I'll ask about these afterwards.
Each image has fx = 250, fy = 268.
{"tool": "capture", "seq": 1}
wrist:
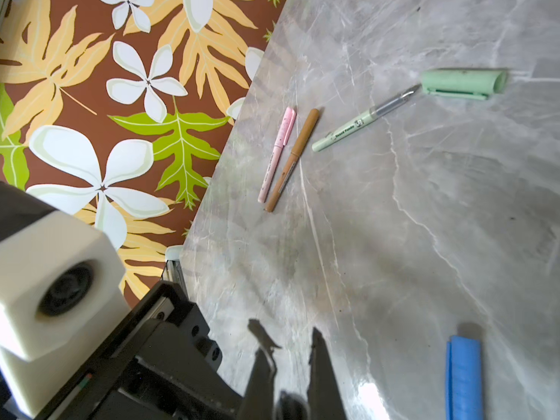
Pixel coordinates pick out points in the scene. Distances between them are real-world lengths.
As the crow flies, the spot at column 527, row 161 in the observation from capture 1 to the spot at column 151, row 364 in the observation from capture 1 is 22.7 cm.
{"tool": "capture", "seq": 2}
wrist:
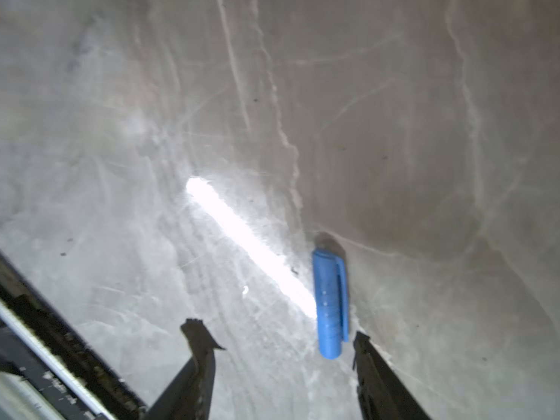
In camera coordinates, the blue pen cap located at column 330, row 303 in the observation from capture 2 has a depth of 13.6 cm.
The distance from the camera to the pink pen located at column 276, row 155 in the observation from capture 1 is 36.9 cm.
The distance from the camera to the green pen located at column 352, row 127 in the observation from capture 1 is 26.1 cm.
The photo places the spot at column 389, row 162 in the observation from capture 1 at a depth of 22.1 cm.
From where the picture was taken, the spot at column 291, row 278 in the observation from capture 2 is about 14.8 cm away.
